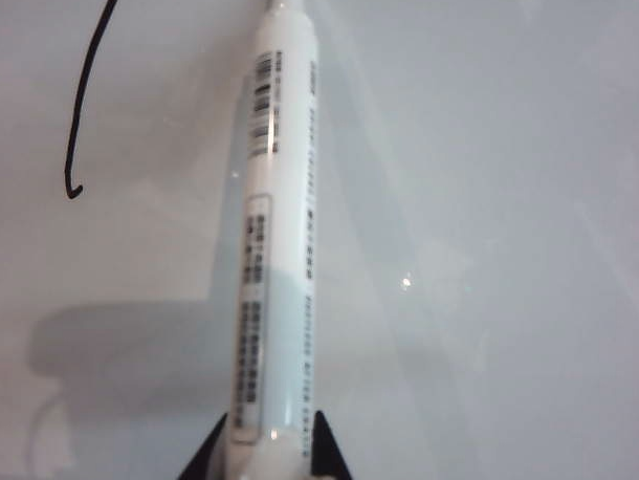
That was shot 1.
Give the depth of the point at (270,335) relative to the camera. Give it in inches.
3.2 inches

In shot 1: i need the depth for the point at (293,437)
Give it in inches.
3.1 inches

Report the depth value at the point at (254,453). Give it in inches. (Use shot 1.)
3.0 inches

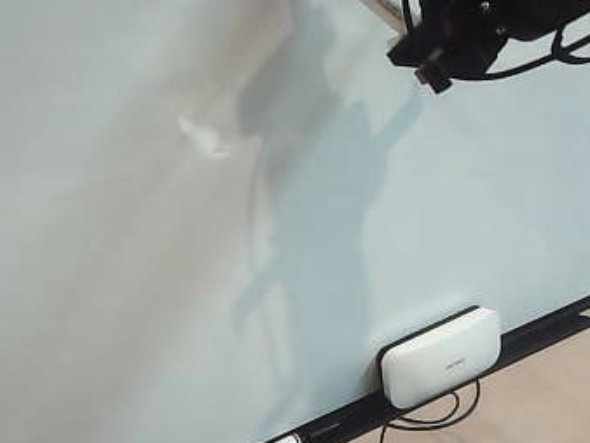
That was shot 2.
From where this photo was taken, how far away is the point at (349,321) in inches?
27.3 inches

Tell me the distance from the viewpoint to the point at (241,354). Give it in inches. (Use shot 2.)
25.4 inches

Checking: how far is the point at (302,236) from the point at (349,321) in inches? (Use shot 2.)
4.0 inches

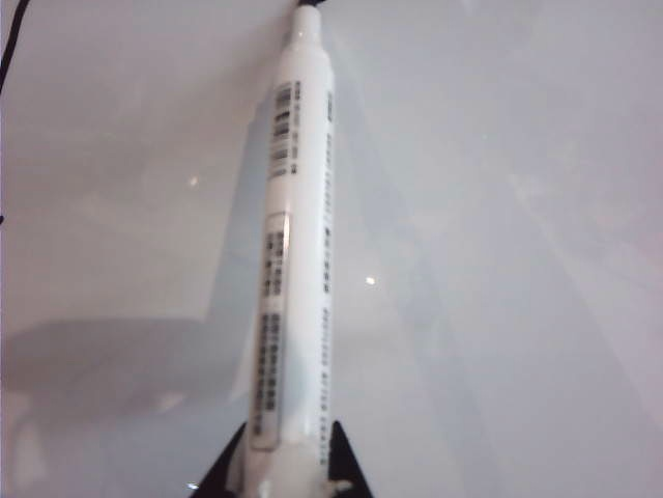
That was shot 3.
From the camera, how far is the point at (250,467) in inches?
3.2 inches

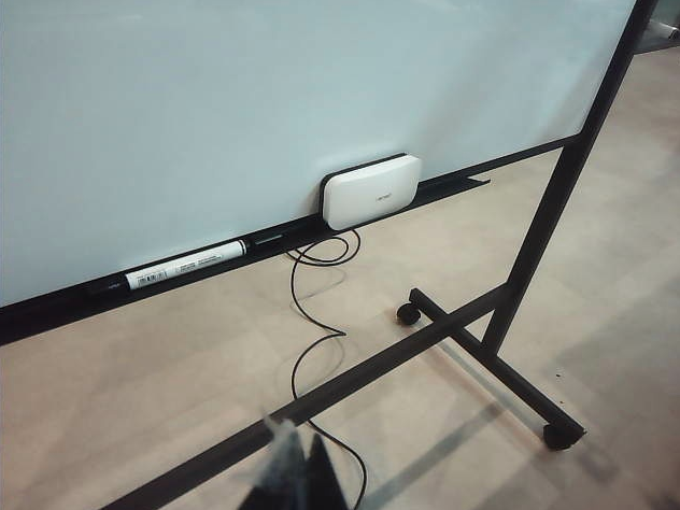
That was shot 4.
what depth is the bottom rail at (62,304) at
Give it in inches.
15.3 inches

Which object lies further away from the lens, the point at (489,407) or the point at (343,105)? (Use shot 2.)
The point at (489,407)

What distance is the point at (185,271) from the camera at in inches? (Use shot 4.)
17.3 inches

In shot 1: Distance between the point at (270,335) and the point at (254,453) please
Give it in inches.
0.7 inches

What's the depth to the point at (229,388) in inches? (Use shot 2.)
25.6 inches

